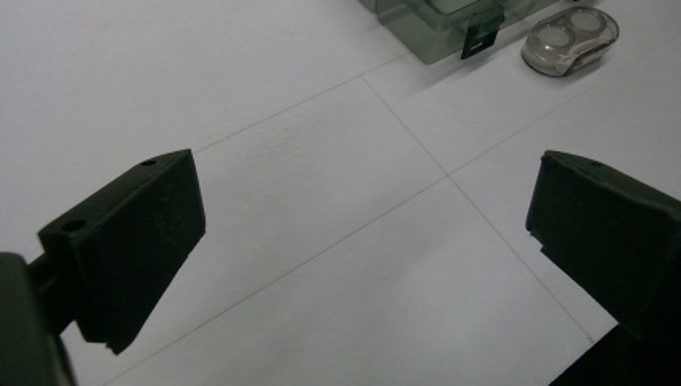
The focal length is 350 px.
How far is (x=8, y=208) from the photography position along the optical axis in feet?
0.620

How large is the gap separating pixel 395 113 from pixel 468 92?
5.3 centimetres

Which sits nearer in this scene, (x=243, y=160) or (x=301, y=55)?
(x=243, y=160)

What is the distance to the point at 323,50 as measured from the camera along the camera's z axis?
24.8 centimetres

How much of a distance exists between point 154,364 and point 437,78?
23.2cm

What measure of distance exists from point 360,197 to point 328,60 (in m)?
0.108

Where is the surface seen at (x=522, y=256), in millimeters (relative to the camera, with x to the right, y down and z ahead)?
(96, 33, 183)

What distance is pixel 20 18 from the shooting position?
0.256m

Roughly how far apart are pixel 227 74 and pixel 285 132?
0.064m

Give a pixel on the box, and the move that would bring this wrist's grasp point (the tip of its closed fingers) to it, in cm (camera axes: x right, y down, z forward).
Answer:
(426, 24), offset (4.7, -9.7, 10.3)

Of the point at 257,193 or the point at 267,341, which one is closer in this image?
the point at 267,341

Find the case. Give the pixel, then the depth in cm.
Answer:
[570,39], 23.2 cm

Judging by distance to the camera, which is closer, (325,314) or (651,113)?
(325,314)

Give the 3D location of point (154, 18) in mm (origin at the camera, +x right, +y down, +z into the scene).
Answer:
(-140, -132, 261)

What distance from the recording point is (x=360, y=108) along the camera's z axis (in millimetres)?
226

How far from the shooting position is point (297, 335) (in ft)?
0.537

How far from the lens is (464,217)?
192mm

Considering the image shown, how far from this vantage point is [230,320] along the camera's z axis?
16.6 cm

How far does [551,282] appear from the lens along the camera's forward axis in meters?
0.177
